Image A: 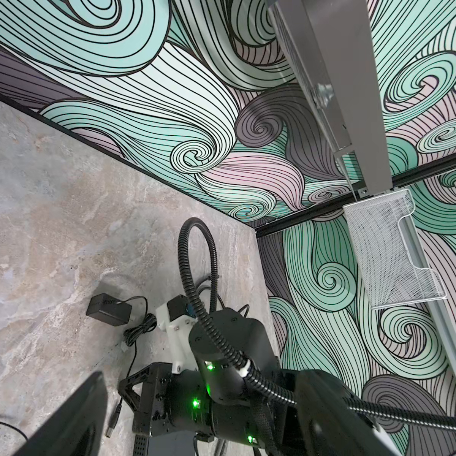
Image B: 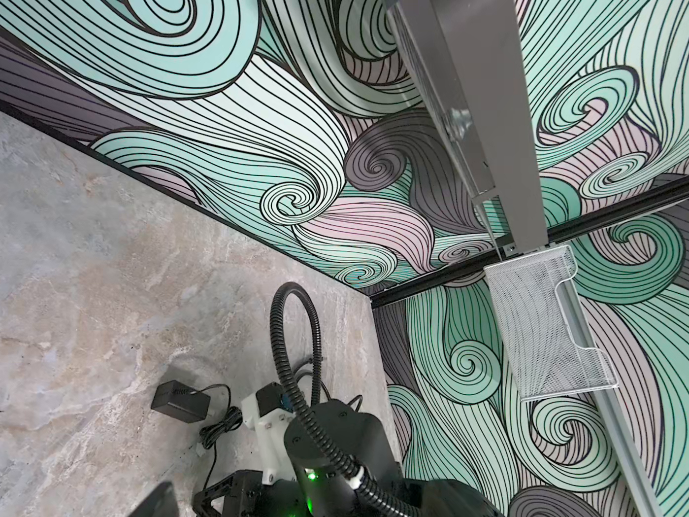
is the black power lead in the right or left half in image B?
left
